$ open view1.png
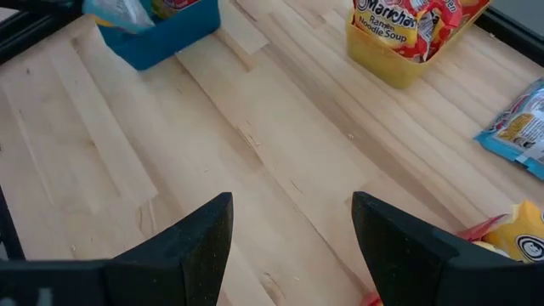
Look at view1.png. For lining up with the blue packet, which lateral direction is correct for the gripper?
right
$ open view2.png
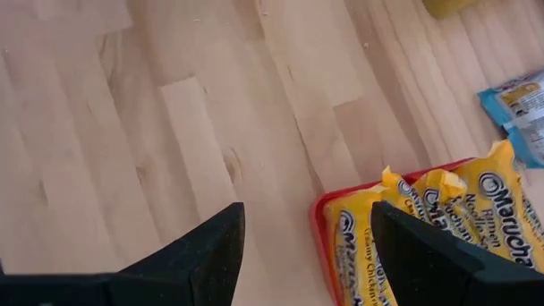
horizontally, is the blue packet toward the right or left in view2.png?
right
